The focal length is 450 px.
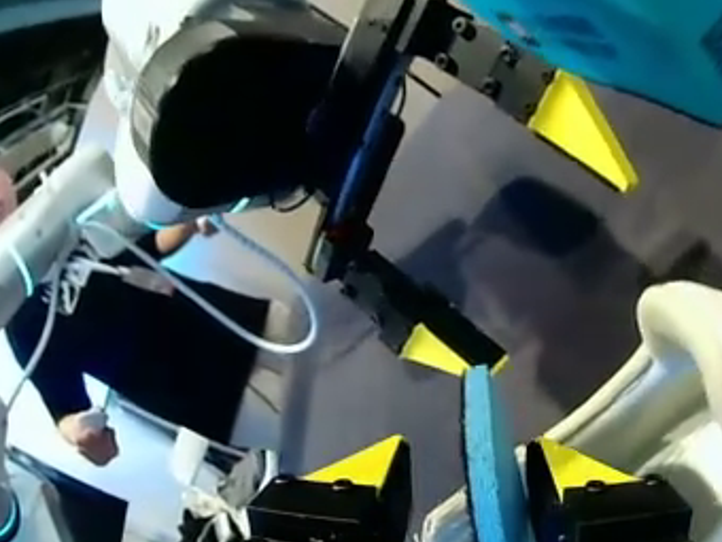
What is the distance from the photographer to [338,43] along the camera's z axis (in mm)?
161

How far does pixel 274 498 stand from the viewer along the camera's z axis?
3.32 inches

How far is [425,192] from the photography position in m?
0.58

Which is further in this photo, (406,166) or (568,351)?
(406,166)

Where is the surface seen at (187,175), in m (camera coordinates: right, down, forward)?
(-0.063, -0.033, 0.149)

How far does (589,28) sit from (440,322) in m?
0.24

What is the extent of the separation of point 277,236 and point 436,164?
4.986 feet

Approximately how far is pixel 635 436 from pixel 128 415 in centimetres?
310.7

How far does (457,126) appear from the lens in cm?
60.2

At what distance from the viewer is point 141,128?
0.446 feet

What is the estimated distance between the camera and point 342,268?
0.20m

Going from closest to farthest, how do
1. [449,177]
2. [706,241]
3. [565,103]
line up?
[565,103] < [706,241] < [449,177]

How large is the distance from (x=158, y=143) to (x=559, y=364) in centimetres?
24.3

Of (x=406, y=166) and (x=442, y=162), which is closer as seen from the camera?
(x=442, y=162)

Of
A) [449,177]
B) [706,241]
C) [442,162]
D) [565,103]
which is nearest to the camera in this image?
[565,103]

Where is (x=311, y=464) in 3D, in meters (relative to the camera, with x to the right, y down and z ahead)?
(-0.071, 0.234, 0.514)

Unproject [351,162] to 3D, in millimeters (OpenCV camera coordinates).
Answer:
(-5, -44, 180)

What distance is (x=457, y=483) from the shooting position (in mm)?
281

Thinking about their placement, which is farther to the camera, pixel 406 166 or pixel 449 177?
pixel 406 166

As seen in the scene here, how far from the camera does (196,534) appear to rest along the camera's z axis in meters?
1.98

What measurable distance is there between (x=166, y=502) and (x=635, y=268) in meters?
3.16

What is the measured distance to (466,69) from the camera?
133mm

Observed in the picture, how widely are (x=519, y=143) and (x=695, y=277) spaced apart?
0.27 m
